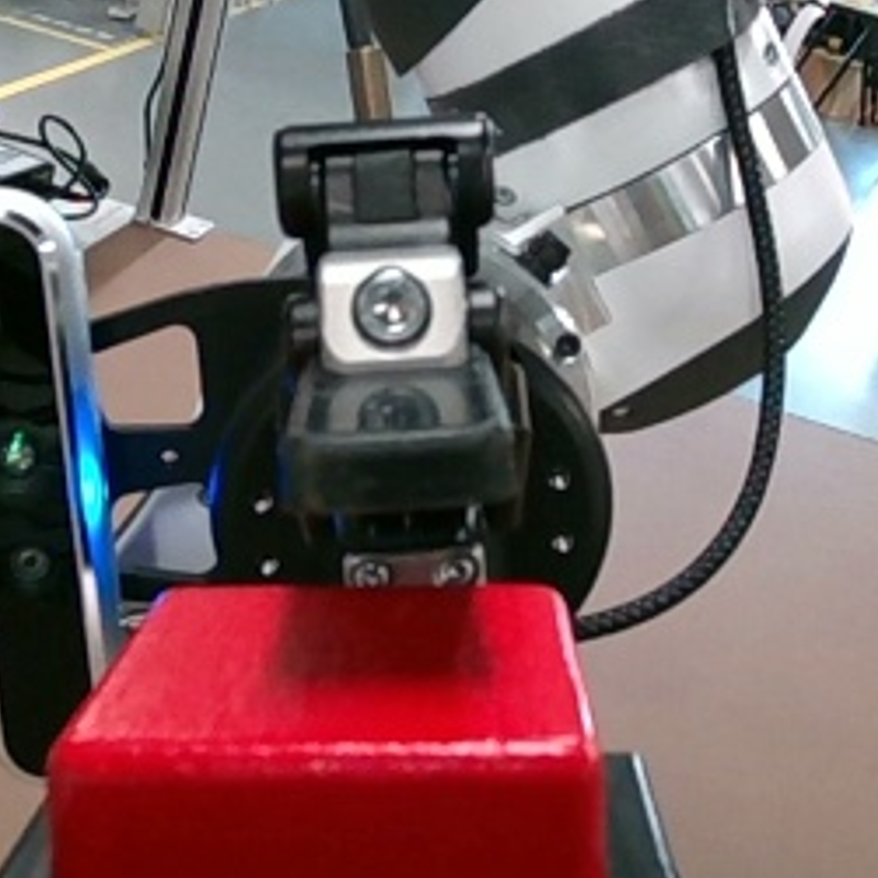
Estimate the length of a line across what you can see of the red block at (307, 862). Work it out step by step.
Actual span ≈ 4.7 cm
Edge pixels: (58, 865), (603, 859)
Span in the image = √((603 - 58)² + (865 - 859)²) = 545 px
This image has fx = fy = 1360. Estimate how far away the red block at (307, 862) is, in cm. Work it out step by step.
Distance = focal length · actual span / span in the image = 1360 · 4.7 / 545 = 11.7 cm
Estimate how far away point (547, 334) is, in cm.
26.1
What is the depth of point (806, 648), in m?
0.920
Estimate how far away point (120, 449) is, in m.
0.257
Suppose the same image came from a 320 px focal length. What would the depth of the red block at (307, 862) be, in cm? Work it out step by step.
Distance = focal length · actual span / span in the image = 320 · 4.7 / 545 = 2.8 cm
